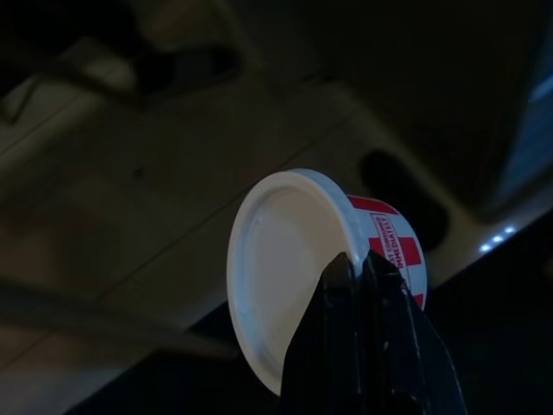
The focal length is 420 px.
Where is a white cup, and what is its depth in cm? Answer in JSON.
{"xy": [308, 260], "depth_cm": 14.2}
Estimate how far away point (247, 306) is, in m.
0.162
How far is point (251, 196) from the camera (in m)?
0.152
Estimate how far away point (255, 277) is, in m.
0.161
